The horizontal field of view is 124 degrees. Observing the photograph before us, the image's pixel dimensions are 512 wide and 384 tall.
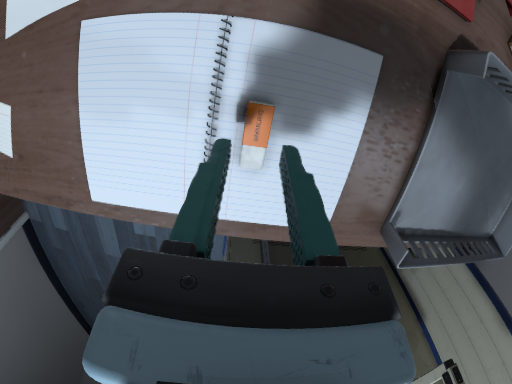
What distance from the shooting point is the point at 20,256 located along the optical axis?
1.103 m

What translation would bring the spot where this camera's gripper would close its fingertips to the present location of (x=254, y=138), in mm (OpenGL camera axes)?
(-1, 18, -36)

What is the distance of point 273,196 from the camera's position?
0.812ft

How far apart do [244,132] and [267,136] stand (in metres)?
0.020

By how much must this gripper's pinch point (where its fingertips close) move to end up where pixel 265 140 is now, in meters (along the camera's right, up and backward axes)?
(0.008, 0.017, -0.038)

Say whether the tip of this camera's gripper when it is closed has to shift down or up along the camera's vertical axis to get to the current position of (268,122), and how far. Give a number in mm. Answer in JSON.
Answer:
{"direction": "up", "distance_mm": 31}

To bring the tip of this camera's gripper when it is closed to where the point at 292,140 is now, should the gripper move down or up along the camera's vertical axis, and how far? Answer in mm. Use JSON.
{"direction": "up", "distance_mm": 20}

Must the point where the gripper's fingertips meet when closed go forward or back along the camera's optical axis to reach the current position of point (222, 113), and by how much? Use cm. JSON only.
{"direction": "forward", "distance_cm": 3.5}

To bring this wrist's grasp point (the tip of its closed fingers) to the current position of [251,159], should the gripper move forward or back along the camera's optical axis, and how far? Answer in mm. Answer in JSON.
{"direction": "forward", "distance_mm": 47}

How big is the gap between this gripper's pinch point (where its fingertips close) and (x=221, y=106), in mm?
64

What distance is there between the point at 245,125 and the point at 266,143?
0.97 inches

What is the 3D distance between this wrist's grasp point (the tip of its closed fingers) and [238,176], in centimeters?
7.1

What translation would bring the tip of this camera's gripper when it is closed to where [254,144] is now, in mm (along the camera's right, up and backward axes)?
(-1, 14, -39)

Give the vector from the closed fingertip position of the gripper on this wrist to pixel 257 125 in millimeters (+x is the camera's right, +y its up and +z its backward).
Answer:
(1, 28, -30)

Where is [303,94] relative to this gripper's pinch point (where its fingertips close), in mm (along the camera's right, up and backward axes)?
(42, 58, -28)

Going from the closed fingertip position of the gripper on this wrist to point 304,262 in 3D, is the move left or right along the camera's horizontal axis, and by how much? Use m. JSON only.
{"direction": "right", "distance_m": 0.018}

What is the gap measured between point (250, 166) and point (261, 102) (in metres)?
0.059

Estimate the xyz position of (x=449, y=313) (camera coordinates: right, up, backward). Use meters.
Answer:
(0.657, -0.413, -0.540)

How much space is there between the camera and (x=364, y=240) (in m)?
0.294

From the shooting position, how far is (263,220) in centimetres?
26.3
